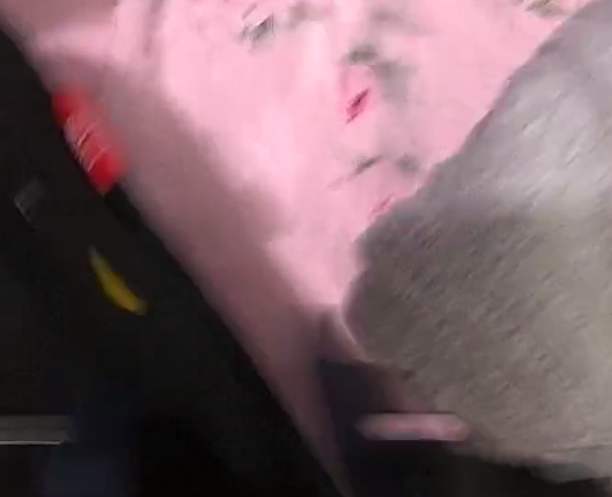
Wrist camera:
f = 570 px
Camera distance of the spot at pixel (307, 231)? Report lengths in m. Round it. Its depth is about 0.19 m.
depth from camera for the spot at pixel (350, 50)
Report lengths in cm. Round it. I'd estimate 21 cm.
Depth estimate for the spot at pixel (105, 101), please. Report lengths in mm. It's roughly 188 mm from the lens.
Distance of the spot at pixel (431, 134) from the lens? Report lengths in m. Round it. About 0.20 m.
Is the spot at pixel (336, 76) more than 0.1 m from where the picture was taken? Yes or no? Yes.
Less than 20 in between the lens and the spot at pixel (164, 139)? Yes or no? Yes.
